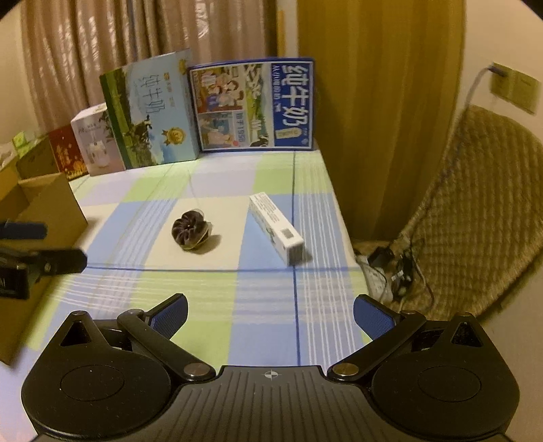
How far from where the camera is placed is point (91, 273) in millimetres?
346

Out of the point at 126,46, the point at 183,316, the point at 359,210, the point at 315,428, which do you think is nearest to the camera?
the point at 315,428

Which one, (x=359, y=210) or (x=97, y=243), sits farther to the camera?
(x=359, y=210)

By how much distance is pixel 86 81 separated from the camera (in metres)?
1.08

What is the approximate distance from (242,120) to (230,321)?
1.498 feet

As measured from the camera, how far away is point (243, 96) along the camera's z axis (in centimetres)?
51.4

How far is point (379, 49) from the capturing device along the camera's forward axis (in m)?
0.49

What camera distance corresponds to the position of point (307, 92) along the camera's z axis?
495 mm

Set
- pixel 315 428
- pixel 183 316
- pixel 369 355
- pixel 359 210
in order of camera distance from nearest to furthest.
pixel 315 428 < pixel 369 355 < pixel 183 316 < pixel 359 210

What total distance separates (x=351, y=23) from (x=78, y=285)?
809mm

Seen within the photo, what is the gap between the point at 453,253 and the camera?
58.1 centimetres

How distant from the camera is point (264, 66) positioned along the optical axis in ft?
1.51

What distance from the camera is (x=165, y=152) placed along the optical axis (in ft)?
1.88

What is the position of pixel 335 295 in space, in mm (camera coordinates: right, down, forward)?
(81, 75, 309)

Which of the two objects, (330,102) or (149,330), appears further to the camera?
(330,102)

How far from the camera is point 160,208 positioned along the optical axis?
0.46 meters

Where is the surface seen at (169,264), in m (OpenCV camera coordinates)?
(-0.151, 0.042, 0.359)

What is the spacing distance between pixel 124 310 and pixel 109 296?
41 mm

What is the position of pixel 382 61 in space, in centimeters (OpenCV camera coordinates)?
(29.6, -46.1, 51.1)

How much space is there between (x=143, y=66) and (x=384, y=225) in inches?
36.43

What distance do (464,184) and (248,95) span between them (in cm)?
60.0

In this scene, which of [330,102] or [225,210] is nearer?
[225,210]

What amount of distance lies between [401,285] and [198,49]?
1.46 metres
